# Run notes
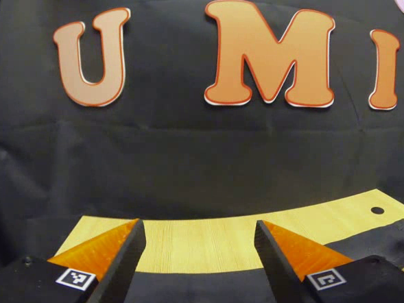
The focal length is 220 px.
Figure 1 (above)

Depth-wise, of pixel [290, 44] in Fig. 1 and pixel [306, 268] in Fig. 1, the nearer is pixel [306, 268] in Fig. 1.
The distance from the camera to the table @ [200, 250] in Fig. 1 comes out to 556 millimetres.
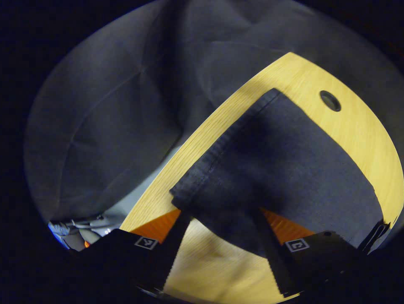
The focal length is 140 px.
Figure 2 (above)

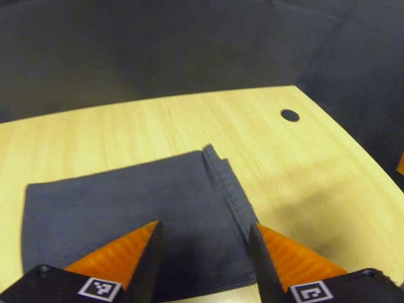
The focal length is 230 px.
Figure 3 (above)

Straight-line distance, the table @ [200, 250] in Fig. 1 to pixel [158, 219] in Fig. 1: 217 millimetres.
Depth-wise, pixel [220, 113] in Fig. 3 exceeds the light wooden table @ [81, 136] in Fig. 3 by 97 millimetres.
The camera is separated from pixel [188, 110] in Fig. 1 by 572 millimetres.
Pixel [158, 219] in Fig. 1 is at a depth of 712 millimetres.
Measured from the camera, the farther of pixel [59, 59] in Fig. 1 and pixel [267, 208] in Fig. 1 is pixel [267, 208] in Fig. 1.
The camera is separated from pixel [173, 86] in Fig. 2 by 435 millimetres.
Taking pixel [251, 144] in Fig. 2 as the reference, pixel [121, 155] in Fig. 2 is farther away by 385 millimetres.
